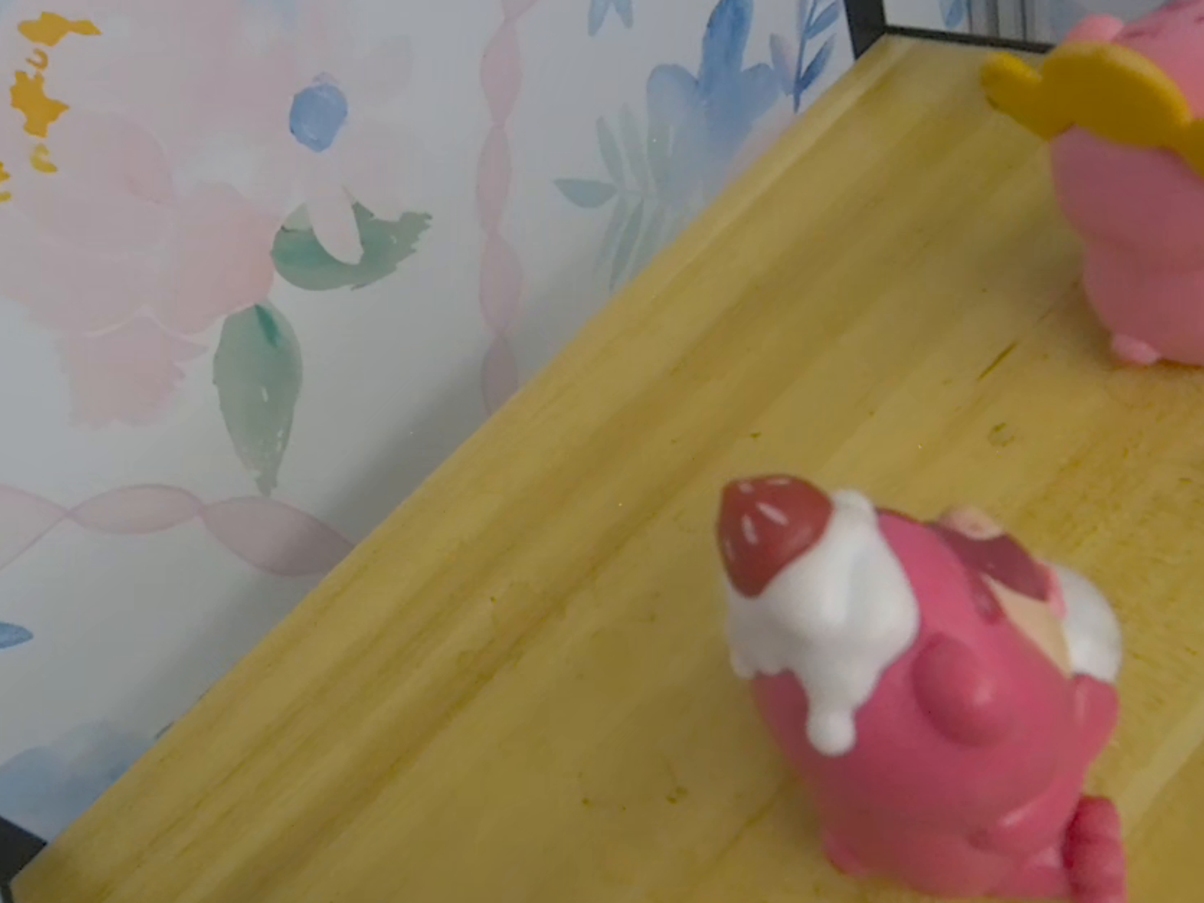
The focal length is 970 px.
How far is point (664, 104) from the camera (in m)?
0.569
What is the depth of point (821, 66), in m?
0.639
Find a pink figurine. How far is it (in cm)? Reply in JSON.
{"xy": [921, 650], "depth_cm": 9.8}
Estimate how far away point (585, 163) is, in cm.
54.6
